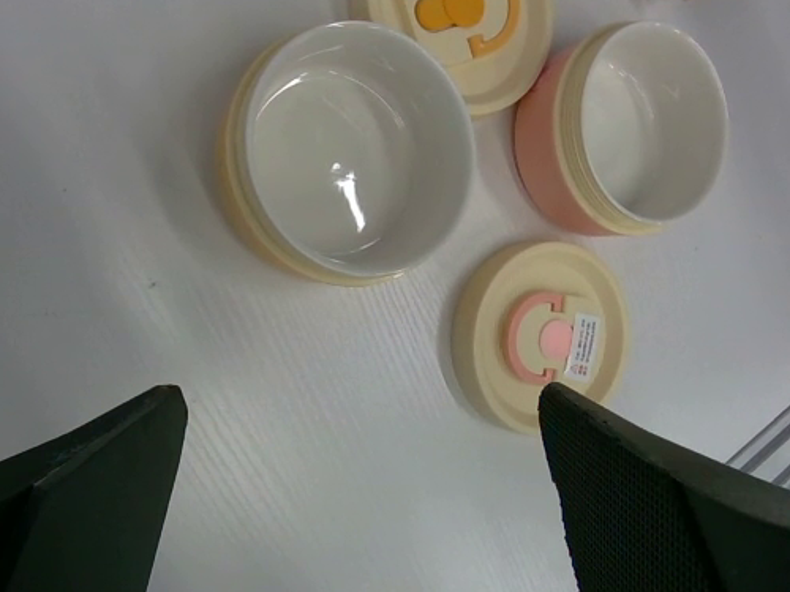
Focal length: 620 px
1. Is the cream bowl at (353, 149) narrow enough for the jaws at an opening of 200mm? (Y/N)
Y
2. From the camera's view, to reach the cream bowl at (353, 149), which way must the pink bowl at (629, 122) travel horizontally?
Left
